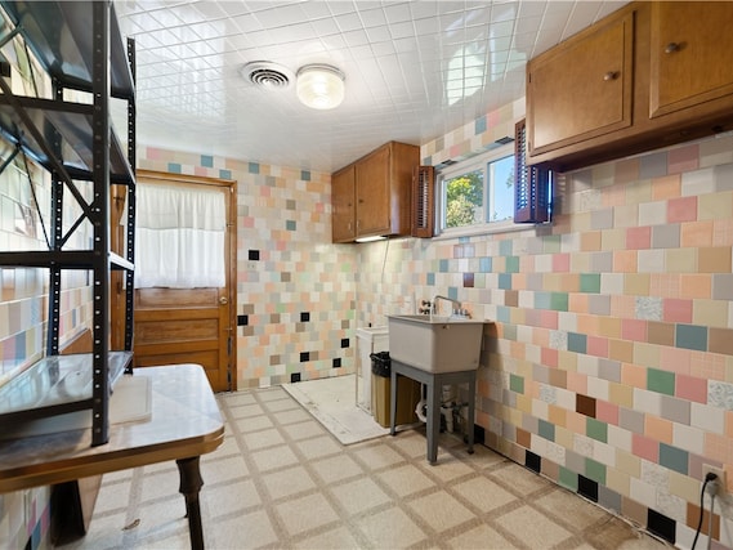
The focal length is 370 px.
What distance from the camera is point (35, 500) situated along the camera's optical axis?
1.31 metres

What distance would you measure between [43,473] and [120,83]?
1.35 m

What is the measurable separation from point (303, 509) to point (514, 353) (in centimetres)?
146

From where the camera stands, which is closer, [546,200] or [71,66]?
[71,66]

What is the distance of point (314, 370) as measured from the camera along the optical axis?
12.9ft

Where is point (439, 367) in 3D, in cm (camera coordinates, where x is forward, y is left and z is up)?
(225, -44, -56)

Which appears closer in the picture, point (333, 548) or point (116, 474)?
point (333, 548)

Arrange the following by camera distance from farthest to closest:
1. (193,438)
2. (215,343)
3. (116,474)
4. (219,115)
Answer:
(215,343) → (219,115) → (116,474) → (193,438)

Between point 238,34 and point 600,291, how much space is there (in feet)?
6.90

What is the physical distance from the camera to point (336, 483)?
2019mm

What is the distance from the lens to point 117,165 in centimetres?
143

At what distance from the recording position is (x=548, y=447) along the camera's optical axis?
2.08 metres

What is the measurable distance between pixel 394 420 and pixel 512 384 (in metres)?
0.86

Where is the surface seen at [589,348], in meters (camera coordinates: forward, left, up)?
(1.88, -1.12, -0.37)

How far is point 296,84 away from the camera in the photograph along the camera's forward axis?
2.12m

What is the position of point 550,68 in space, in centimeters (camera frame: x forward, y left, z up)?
(179, -88, 99)

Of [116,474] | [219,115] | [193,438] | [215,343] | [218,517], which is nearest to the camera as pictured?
[193,438]

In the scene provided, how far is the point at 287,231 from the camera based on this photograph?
12.5ft

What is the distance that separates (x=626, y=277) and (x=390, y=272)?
205 centimetres

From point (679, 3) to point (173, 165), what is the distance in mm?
3437

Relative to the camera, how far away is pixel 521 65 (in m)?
1.91

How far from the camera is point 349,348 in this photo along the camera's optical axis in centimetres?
416

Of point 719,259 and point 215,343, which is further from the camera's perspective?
point 215,343
